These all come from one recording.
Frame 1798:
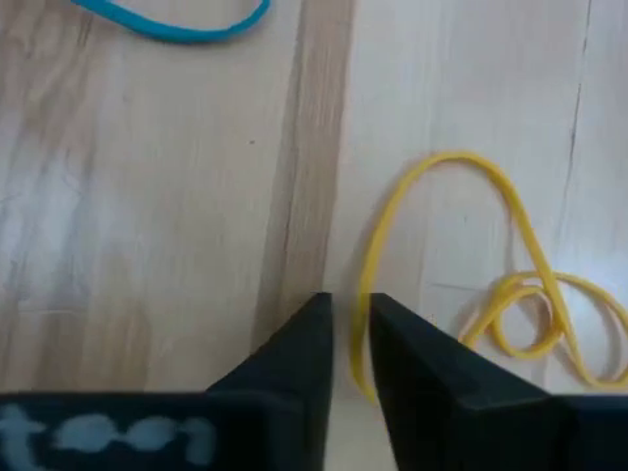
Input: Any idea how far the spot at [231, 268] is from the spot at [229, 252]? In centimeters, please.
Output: 0.4 centimetres.
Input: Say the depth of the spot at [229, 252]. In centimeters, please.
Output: 10.2 centimetres.
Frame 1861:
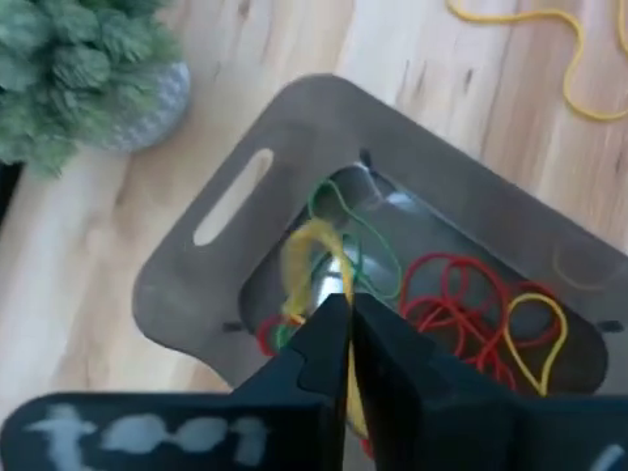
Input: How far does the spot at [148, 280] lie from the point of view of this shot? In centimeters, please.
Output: 18.7 centimetres.
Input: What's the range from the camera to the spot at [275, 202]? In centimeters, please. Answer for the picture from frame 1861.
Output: 24.5 centimetres.
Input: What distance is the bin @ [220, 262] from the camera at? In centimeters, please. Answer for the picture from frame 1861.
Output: 22.5 centimetres.
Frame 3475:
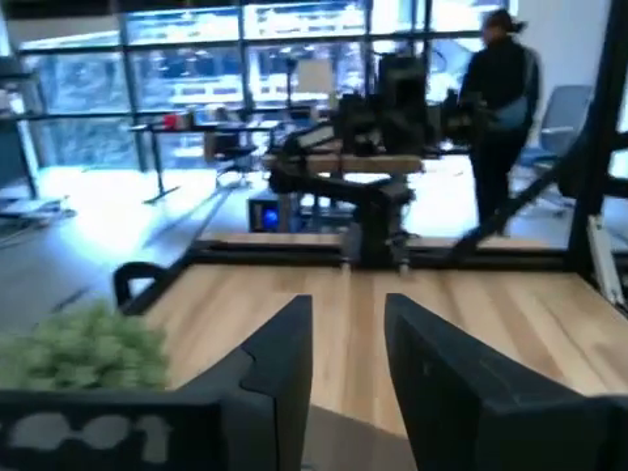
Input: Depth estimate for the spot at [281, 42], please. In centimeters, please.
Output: 428.9 centimetres.
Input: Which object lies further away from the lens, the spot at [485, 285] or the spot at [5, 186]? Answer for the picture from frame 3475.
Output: The spot at [5, 186].
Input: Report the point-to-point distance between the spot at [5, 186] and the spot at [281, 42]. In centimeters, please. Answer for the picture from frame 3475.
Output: 314.6 centimetres.
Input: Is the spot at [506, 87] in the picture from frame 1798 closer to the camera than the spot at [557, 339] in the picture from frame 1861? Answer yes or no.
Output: Yes.
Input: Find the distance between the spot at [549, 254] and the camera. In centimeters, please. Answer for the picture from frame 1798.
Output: 12.5 centimetres.
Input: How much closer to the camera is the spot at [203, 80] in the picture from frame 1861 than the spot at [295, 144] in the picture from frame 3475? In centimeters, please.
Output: 55.1 centimetres.
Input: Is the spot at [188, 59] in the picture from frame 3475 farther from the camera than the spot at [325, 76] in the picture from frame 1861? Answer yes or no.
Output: Yes.
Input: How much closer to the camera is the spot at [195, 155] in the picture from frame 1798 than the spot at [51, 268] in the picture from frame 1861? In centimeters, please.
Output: 20.4 centimetres.
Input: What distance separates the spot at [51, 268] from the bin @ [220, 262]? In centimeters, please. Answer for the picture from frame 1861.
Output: 16.3 centimetres.
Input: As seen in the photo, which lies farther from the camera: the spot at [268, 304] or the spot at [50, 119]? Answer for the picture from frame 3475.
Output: The spot at [50, 119].
